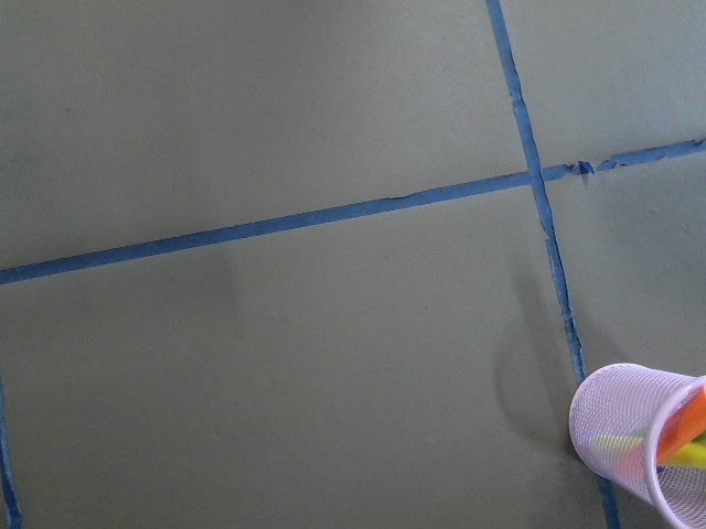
How far apart, point to point, are pixel (x=86, y=31) and pixel (x=113, y=184) (mm)? Tell me briefly.
Answer:
The straight-line distance between pixel (x=86, y=31) and pixel (x=113, y=184) is 117 mm.
Find the depth of pixel (x=675, y=395). Give it in mm. Tell me briefly.
Answer:
The range from the camera to pixel (x=675, y=395) is 268 mm.
please estimate depth for pixel (x=170, y=451)
Give it in mm. Tell me briefly.
Answer:
Relative to the camera, pixel (x=170, y=451) sits at a depth of 349 mm.
What distance separates pixel (x=86, y=31) from the camera (mm)? Tell me briefly.
Answer:
Pixel (x=86, y=31) sits 374 mm from the camera.
